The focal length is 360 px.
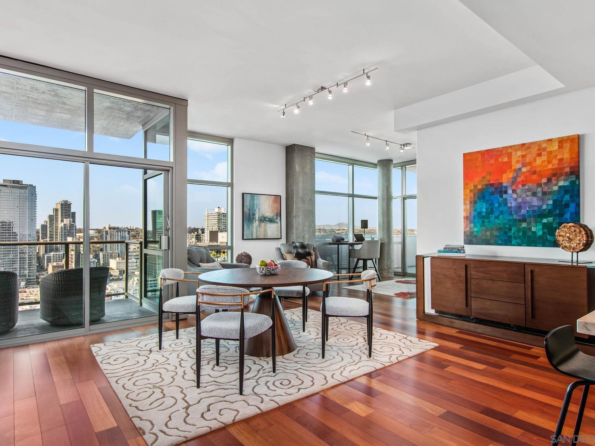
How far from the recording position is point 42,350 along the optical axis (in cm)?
362

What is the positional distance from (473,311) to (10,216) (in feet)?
17.0

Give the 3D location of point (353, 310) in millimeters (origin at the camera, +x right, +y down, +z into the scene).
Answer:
(513, 798, 3339)

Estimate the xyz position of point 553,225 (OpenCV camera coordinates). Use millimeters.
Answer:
(2782, 25, 3980)

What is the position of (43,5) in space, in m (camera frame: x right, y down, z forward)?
(-1.98, -1.71, 2.84)

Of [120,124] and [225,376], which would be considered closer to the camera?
[225,376]

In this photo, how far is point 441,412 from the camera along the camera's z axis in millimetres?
2379

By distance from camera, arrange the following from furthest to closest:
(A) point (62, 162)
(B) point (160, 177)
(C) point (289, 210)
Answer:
(C) point (289, 210) → (B) point (160, 177) → (A) point (62, 162)

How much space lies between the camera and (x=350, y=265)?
880 cm

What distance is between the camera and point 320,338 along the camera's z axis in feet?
13.0

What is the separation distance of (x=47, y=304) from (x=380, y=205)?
7322 millimetres

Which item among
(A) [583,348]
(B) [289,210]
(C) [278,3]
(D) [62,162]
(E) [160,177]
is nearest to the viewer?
(C) [278,3]

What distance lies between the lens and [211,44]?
11.3 ft

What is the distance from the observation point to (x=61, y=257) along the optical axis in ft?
13.3

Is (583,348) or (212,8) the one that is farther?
(583,348)

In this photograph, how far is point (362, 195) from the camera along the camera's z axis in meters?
9.37

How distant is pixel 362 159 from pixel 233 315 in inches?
271

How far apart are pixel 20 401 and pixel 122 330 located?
181cm

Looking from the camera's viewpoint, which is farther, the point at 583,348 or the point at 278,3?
the point at 583,348

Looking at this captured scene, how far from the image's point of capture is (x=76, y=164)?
4165 millimetres

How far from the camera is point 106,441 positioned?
2.05 metres

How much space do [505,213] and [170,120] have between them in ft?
14.4

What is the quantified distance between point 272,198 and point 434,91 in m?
3.78
